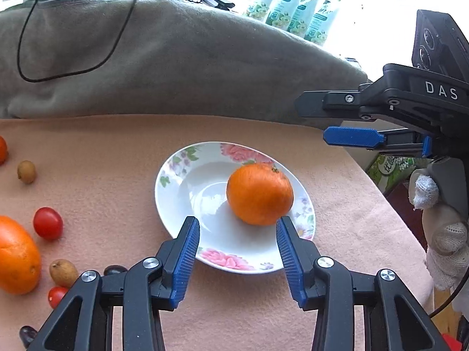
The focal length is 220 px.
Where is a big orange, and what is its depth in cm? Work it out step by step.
Location: (258, 190)
Edge pixels: (234, 213), (283, 174)
Size in the image = sqrt((283 - 234)^2 + (213 - 174)^2) = 63 px
Actual size ≈ 6.5 cm
Depth = focal length * actual size / size in the image = 220 * 6.5 / 63 = 22.7 cm
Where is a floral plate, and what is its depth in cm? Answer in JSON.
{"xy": [192, 179], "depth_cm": 24.6}
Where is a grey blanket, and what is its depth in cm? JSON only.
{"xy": [182, 57], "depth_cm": 26.0}
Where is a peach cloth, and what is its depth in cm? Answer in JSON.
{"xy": [237, 332], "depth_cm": 14.1}
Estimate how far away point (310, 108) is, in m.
0.132
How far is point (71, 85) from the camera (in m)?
0.220
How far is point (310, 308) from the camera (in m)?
0.064
